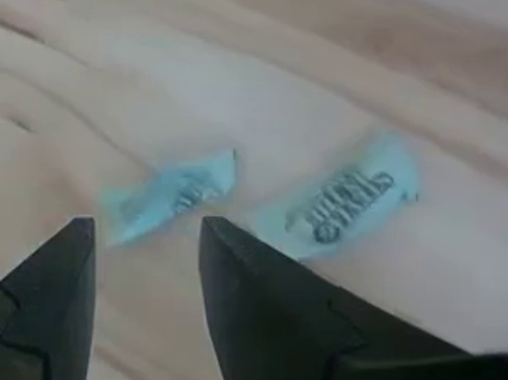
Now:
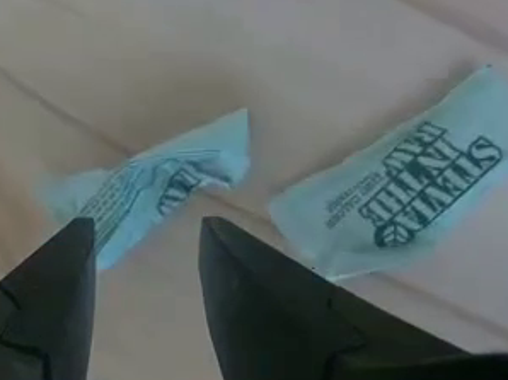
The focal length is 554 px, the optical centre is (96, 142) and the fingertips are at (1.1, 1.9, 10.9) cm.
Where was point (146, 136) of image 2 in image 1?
[169, 164]
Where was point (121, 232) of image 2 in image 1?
[146, 216]
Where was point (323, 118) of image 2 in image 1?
[282, 159]
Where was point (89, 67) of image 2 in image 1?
[137, 118]
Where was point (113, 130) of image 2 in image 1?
[148, 158]
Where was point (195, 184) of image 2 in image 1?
[198, 197]
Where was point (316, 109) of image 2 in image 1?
[278, 153]
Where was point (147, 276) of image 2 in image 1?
[160, 260]
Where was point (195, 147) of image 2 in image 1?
[199, 170]
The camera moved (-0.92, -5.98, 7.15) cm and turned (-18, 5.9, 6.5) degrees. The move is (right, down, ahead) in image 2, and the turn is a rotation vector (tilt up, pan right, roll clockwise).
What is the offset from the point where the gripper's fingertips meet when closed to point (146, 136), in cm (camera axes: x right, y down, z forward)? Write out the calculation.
In image 1: (169, 164)
Lens distortion: small
With the camera's turn undone = (169, 164) rotated by (18, -5.9, -6.5) degrees = (105, -19)
Disparity in y = -19 - 136 = -155 px
Pixels from centre = -19 - 142 = -161 px
Depth = (focal length × move down - pixels from centre × move ahead) / disparity = (554 × (-5.98) - (-161) × 7.15) / (-155) = (-3312.92 - (-1151.15)) / (-155) = -2161.77 / (-155) = 13.9 cm
Right of the camera = (x - centre x) × depth / focal length = (146 - 96) × 13.9 / 554 = 1.3 cm
Down from the camera = (y - centre y) × depth / focal length = (136 - 142) × 13.9 / 554 = -0.2 cm
Offset = (right, down, depth) - fingertips = (1.3, -0.2, 13.9) - (1.1, 1.9, 10.9) = (0.2, -2.1, 3.0) cm
Is that point where the fingertips would close? no
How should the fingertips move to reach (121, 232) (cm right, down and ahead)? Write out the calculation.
In image 1: (146, 216)
Lens distortion: small
With the camera's turn undone = (146, 216) rotated by (18, -5.9, -6.5) degrees = (87, 38)
Disparity in y = 38 - 232 = -194 px
Pixels from centre = 38 - 142 = -104 px
Depth = (focal length × move down - pixels from centre × move ahead) / disparity = (554 × (-5.98) - (-104) × 7.15) / (-194) = (-3312.92 - (-743.6)) / (-194) = -2569.32 / (-194) = 13.2 cm
Right of the camera = (x - centre x) × depth / focal length = (121 - 96) × 13.2 / 554 = 0.6 cm
Down from the camera = (y - centre y) × depth / focal length = (232 - 142) × 13.2 / 554 = 2.1 cm
Offset = (right, down, depth) - fingertips = (0.6, 2.1, 13.2) - (1.1, 1.9, 10.9) = (-0.5, 0.2, 2.3) cm
Is that point where the fingertips would close? no
